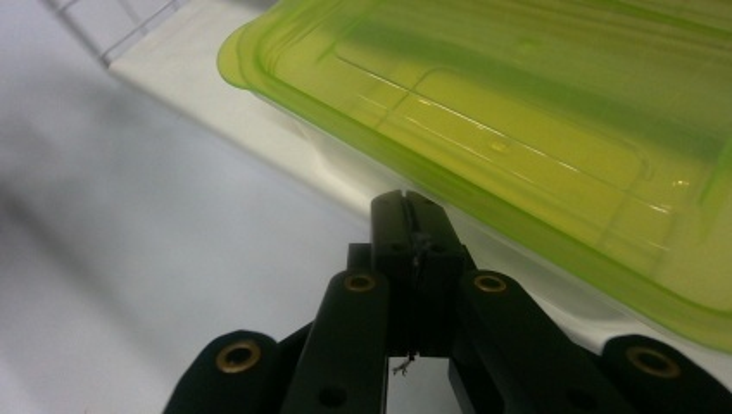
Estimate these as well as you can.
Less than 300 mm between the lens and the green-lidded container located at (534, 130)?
yes

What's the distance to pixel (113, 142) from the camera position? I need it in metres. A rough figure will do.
0.19 m

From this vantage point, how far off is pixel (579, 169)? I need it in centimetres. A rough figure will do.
14 cm

